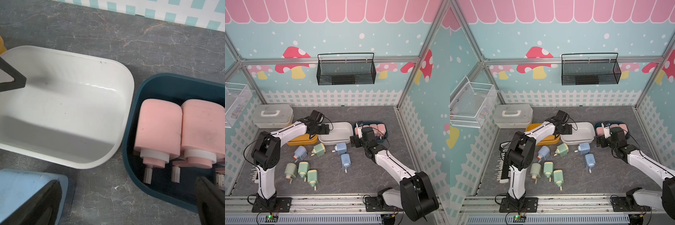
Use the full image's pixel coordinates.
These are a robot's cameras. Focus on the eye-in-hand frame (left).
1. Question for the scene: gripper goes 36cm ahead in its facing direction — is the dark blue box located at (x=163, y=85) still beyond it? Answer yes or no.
No
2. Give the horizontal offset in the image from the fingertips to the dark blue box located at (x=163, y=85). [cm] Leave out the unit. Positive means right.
+6.0
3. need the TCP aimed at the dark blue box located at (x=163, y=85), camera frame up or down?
up
